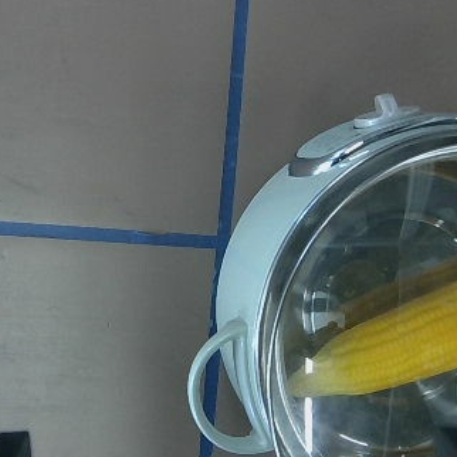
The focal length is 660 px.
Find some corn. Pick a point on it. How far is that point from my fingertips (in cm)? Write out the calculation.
Where the fingertips would meet: at (226, 443), depth ≈ 16.0 cm
Corn: at (419, 339), depth ≈ 39.8 cm
Forward = object depth - fingertip depth = 39.8 - 16.0 = 23.8 cm
Right of the fingertips ≈ 13.5 cm
Down from the fingertips ≈ 2.4 cm
Straight-line distance = sqrt(forward^2 + right^2 + down^2) = sqrt(23.8^2 + 13.5^2 + 2.4^2) = 27.5 cm
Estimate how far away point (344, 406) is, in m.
0.415
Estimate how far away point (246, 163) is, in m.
0.475
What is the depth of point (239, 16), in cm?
46.8
